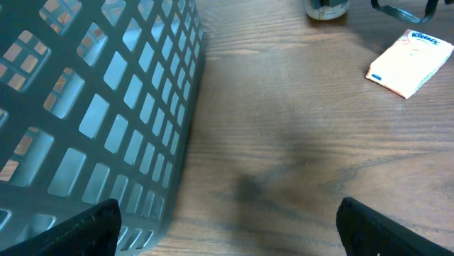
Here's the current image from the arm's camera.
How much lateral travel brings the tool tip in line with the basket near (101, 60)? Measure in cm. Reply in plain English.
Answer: The horizontal offset in the image from the tool tip to the basket near (101, 60) is 7.5 cm to the left.
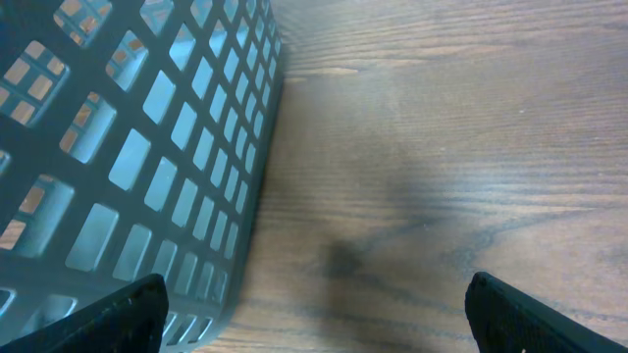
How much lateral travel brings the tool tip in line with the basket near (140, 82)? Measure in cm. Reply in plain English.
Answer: The horizontal offset in the image from the tool tip to the basket near (140, 82) is 7.5 cm to the left.
